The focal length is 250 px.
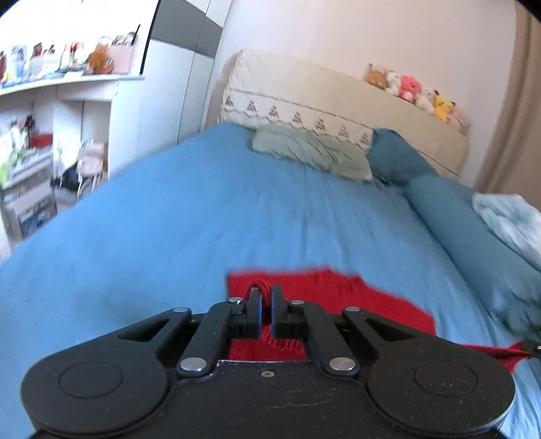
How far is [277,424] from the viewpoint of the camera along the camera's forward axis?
0.136ft

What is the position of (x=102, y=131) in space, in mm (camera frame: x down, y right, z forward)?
(-418, -673, 781)

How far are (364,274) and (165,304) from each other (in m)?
0.44

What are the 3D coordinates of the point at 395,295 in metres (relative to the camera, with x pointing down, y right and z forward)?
(0.142, 0.292, 0.525)

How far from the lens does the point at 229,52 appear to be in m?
1.42

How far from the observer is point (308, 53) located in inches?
53.51

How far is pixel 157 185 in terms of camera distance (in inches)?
24.86

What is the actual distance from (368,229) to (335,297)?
39.0 cm

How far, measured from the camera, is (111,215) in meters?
0.47

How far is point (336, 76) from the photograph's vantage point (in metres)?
1.37

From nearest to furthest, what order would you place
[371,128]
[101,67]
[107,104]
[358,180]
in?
[101,67] → [107,104] → [358,180] → [371,128]

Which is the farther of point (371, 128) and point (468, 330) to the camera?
point (371, 128)

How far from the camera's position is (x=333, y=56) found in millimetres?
1349

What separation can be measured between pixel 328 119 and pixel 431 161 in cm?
81.1

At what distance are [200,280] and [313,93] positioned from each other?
1467 mm

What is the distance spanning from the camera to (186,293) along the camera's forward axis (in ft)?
1.28

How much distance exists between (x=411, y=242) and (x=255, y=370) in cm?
89.2

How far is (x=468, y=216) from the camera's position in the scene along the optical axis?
752 mm

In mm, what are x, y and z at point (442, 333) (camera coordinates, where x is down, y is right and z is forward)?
(226, 397, 447)

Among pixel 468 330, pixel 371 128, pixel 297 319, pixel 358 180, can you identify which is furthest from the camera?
pixel 371 128

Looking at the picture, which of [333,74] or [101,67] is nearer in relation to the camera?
[101,67]

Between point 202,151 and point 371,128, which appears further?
point 371,128

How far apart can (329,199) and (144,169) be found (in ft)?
2.12
